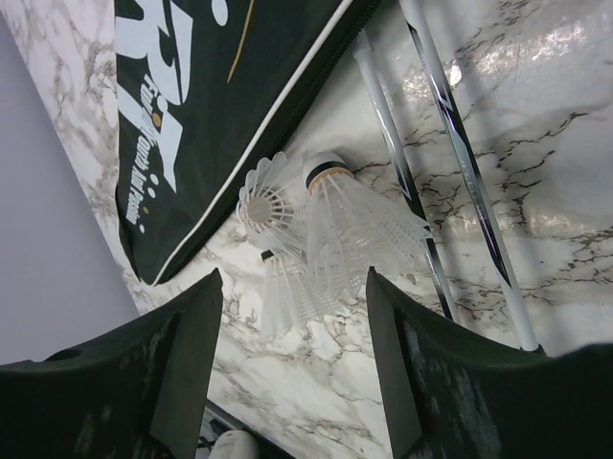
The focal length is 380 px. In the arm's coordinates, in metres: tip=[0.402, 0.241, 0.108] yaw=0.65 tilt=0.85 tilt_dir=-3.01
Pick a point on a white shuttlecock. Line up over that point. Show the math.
White shuttlecock: at (358, 229)
Going straight down, the gripper lands at: (368, 236)
Offset right in the picture ≈ -0.005 m
Offset up in the picture ≈ 0.004 m
Picture right, in the arm's axes = (cos(yaw), sin(yaw)) = (cos(0.65), sin(0.65)) = (0.796, 0.605)
Picture up, in the arm's axes = (-sin(yaw), cos(yaw)) = (-0.605, 0.796)
Move = offset right * picture right + offset up * picture up = -0.005 * (0.796, 0.605) + 0.004 * (-0.605, 0.796) = (-0.006, 0.000) m
New position = tip + move = (0.402, 0.241) + (-0.006, 0.000) = (0.396, 0.241) m
Distance to move = sqrt((-0.006)^2 + 0.000^2) = 0.006 m
Lined up to begin with (within 0.02 m)? 0.006 < 0.02, so yes
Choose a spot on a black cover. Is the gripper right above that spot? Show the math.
Black cover: at (201, 83)
Going straight down, the gripper lands at: (368, 236)
Offset right in the picture ≈ -0.151 m
Offset up in the picture ≈ 0.057 m
Picture right, in the arm's axes = (cos(yaw), sin(yaw)) = (cos(0.65), sin(0.65)) = (0.796, 0.605)
Picture up, in the arm's axes = (-sin(yaw), cos(yaw)) = (-0.605, 0.796)
Move = offset right * picture right + offset up * picture up = -0.151 * (0.796, 0.605) + 0.057 * (-0.605, 0.796) = (-0.155, -0.046) m
New position = tip + move = (0.402, 0.241) + (-0.155, -0.046) = (0.247, 0.195) m
Distance to move = sqrt((-0.155)^2 + (-0.046)^2) = 0.162 m
Lined up (within 0.02 m)? 0.162 >= 0.02, so no
